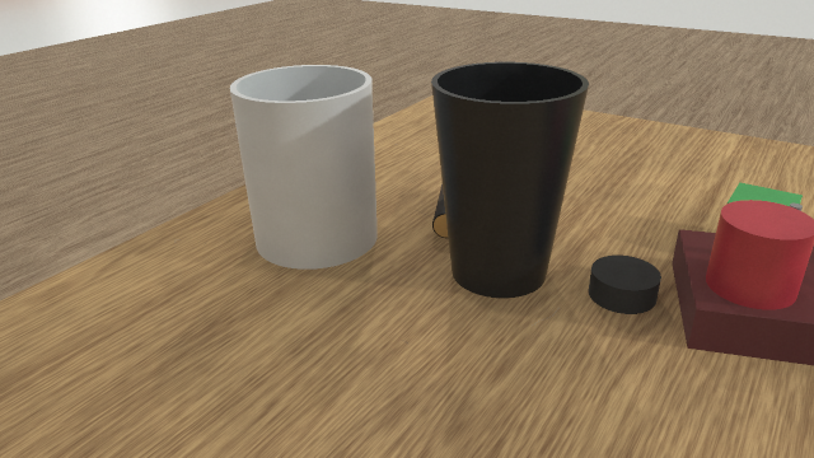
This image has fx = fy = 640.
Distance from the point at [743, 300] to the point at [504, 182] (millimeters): 124
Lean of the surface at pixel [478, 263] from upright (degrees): 6
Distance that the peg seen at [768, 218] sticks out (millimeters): 37
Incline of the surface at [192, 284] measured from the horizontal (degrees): 0
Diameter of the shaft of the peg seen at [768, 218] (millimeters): 40
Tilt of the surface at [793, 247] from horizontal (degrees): 90
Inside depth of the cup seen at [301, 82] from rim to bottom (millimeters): 97
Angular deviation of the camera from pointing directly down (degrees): 62
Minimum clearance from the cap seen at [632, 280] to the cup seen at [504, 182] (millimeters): 23
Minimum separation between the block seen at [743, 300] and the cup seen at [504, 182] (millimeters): 68
